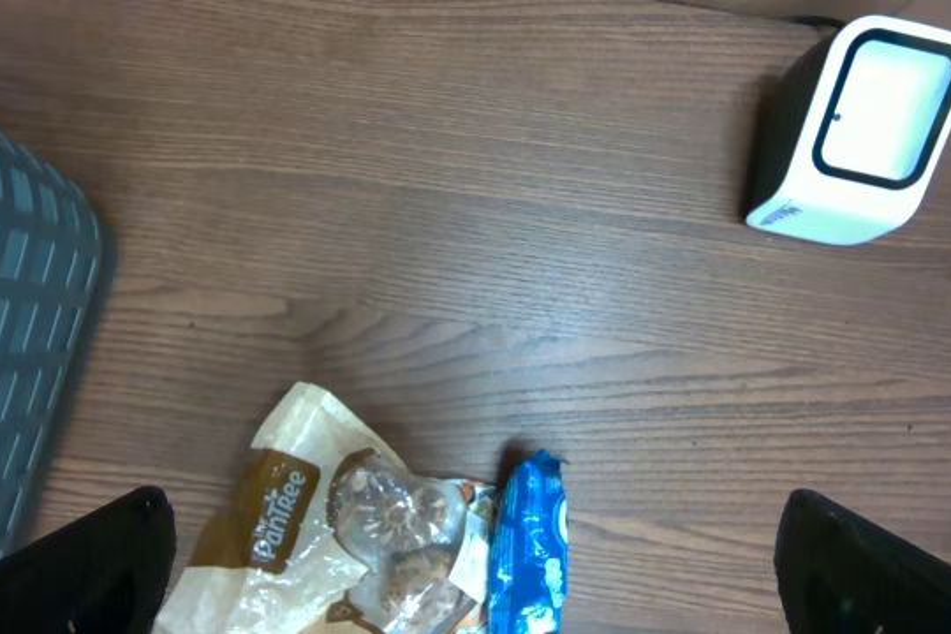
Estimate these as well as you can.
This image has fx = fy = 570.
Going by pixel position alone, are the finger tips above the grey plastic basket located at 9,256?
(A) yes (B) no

B

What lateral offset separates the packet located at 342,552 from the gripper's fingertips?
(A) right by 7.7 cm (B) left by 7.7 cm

B

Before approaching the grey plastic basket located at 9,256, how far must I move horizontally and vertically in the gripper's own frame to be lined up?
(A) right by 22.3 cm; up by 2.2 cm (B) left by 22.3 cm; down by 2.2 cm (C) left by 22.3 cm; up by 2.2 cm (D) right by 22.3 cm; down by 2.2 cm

B

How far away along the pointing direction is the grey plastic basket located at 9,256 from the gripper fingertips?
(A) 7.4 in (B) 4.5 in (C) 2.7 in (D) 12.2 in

A

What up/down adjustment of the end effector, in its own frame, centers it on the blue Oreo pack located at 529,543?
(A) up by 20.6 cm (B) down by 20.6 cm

B

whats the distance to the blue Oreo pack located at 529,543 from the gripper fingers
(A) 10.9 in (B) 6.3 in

A

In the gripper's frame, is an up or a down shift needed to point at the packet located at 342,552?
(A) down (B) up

A

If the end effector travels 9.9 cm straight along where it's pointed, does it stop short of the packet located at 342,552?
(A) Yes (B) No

A

